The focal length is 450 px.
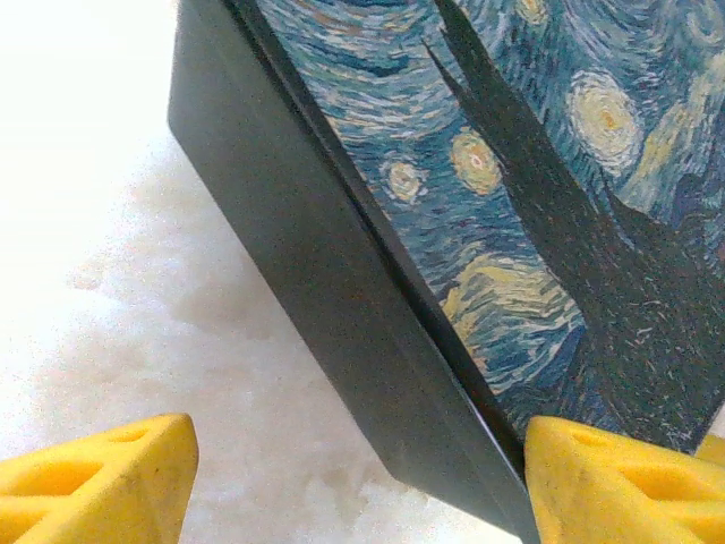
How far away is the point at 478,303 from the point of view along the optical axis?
98 mm

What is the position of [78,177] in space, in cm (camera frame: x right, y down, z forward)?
(-9.1, -3.2, 14.5)

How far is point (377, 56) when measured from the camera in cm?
9.6

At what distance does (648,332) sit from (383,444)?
0.091 meters

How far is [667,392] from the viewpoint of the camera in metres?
0.118

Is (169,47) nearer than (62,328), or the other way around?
(62,328)

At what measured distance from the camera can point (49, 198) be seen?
0.140 meters

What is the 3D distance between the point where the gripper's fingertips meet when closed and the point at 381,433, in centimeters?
6.4

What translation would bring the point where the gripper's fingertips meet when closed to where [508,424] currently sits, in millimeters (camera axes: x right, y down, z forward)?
(32, -2, 1)

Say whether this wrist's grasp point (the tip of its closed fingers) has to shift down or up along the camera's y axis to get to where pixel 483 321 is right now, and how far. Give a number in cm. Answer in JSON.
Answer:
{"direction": "up", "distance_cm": 2.4}

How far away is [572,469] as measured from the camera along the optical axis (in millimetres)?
75

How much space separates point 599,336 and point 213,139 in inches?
4.64

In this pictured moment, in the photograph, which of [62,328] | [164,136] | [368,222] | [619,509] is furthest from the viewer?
[164,136]

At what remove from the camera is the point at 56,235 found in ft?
0.457

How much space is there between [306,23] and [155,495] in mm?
95

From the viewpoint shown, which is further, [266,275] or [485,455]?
[266,275]

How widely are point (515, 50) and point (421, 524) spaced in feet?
0.554

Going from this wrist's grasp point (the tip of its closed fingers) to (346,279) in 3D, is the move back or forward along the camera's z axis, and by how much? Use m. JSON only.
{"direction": "forward", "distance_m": 0.018}

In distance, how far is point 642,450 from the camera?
0.075 meters

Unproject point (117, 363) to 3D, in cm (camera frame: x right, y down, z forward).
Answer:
(-7.6, 2.8, 14.1)

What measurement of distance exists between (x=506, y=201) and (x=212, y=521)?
0.440ft

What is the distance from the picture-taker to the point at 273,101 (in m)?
0.090

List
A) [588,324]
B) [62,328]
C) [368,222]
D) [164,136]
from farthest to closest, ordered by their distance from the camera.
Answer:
[164,136]
[62,328]
[588,324]
[368,222]

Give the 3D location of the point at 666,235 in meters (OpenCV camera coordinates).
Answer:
(0.093, -0.012, 0.131)

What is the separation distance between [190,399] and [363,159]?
0.103 m

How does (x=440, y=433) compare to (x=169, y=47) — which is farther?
(x=169, y=47)

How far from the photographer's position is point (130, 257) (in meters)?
0.147
